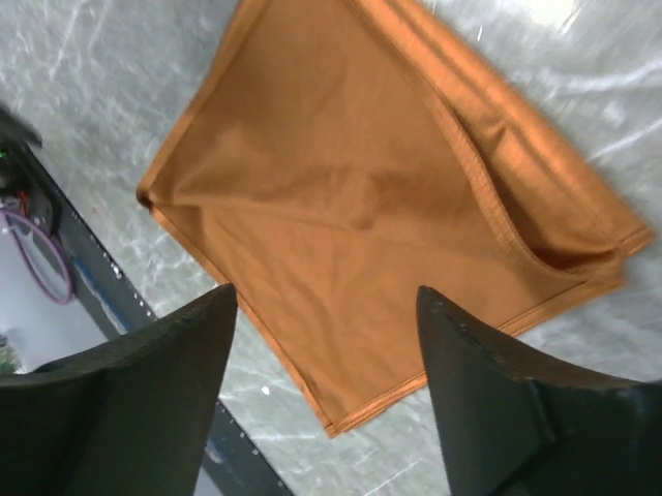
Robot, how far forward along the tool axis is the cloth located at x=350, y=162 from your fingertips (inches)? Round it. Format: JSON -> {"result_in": 4}
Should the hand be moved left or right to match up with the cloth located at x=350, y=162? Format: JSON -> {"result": "right"}
